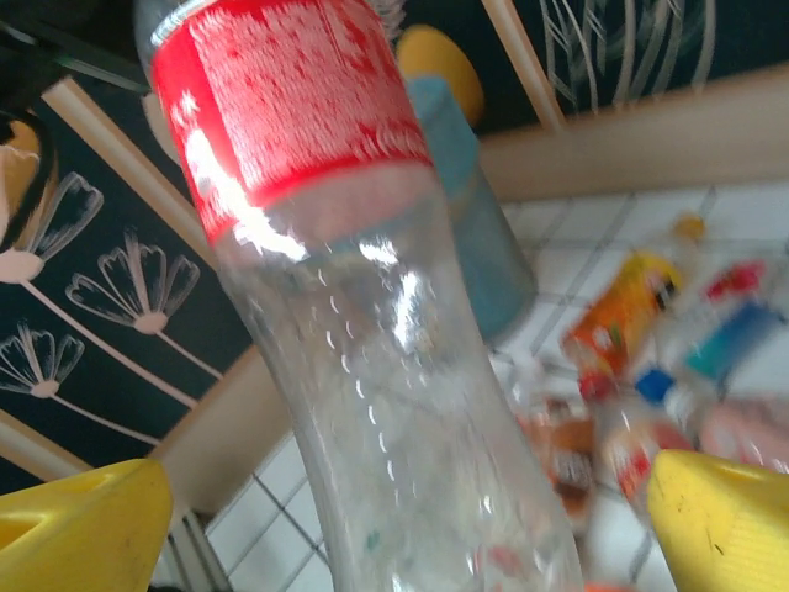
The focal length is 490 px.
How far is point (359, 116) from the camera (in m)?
0.106
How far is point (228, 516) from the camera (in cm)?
67.9
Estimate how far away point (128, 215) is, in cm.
65.7
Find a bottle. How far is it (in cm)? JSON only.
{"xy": [300, 141], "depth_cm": 10.2}
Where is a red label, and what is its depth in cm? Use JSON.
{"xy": [280, 93], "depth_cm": 10.2}
